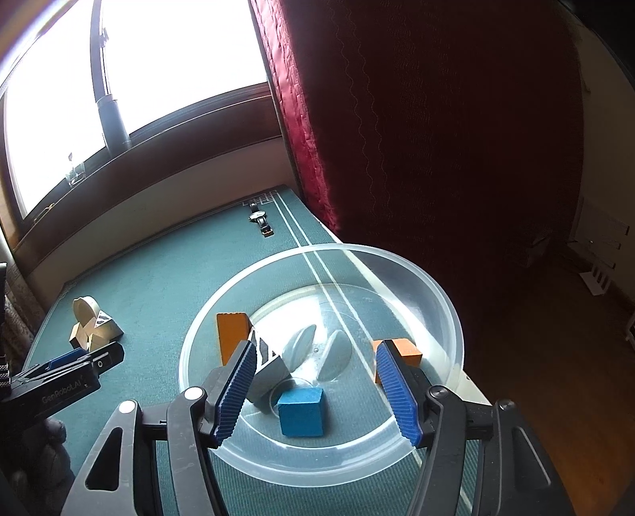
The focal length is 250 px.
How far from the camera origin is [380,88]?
0.976ft

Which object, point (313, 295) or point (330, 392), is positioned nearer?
point (330, 392)

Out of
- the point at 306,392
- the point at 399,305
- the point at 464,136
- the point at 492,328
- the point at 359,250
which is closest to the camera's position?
the point at 306,392

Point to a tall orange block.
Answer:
(233,337)

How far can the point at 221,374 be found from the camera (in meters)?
0.08

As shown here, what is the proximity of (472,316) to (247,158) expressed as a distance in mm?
789

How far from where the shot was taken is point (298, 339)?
213 mm

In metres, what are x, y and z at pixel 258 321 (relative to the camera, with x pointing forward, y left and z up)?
(0.239, 0.060, -0.064)

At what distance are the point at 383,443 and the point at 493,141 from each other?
22.25 inches

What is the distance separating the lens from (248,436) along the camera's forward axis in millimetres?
142

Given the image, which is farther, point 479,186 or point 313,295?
point 479,186

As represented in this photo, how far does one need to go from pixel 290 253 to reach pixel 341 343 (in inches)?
4.57

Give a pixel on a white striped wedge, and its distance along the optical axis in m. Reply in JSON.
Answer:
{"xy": [269, 371], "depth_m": 0.164}

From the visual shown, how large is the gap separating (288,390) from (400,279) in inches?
5.67

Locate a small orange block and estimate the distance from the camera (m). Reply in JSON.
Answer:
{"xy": [407, 349], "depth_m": 0.154}

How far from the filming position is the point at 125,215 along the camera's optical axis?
0.49 m

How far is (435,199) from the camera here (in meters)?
0.41

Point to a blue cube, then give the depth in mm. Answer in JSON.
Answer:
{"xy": [301, 413], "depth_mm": 139}

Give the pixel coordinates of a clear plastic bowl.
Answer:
(345, 249)

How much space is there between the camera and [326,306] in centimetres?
24.2

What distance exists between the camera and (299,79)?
284 mm

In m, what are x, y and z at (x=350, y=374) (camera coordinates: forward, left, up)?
(0.176, -0.026, -0.091)
